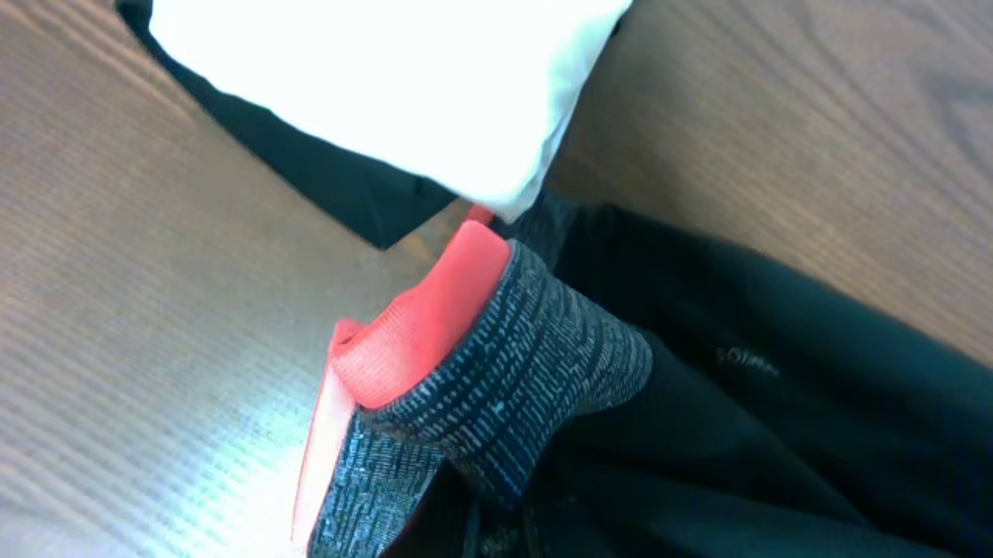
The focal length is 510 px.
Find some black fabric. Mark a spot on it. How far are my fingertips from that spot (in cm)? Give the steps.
Where the fingertips would meet: pixel (495, 458), depth ≈ 9.5 cm
Black fabric: pixel (374, 196), depth ≈ 24.2 cm
Ahead = object depth - fingertip depth = 24.2 - 9.5 = 14.7 cm
Right of the fingertips ≈ -5.9 cm
Down from the fingertips ≈ -7.4 cm
Distance = sqrt(ahead^2 + right^2 + down^2) = sqrt(14.7^2 + (-5.9)^2 + (-7.4)^2) = 17.5 cm
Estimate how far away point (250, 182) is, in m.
0.241
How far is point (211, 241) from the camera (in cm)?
23.7
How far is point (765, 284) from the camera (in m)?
0.268
